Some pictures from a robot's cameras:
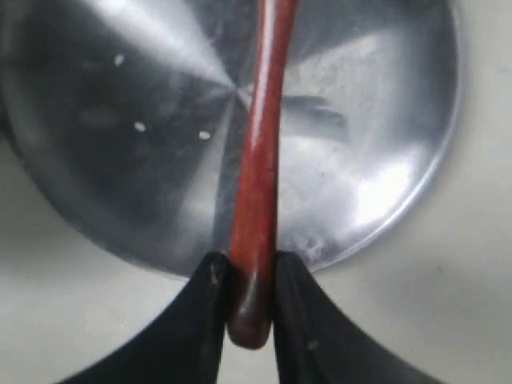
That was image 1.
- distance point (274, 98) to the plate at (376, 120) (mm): 96
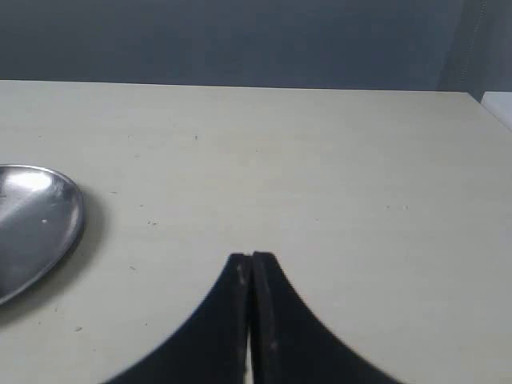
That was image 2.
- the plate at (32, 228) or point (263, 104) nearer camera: plate at (32, 228)
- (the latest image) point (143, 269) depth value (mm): 344
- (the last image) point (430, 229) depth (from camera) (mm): 396
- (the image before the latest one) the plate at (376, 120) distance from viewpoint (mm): 191
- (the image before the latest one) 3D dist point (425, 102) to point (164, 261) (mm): 148
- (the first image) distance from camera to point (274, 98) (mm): 110
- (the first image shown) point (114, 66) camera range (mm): 177
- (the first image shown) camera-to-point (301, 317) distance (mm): 81
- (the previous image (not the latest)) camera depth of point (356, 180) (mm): 199
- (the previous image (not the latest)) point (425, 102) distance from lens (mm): 185
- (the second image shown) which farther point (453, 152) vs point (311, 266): point (453, 152)
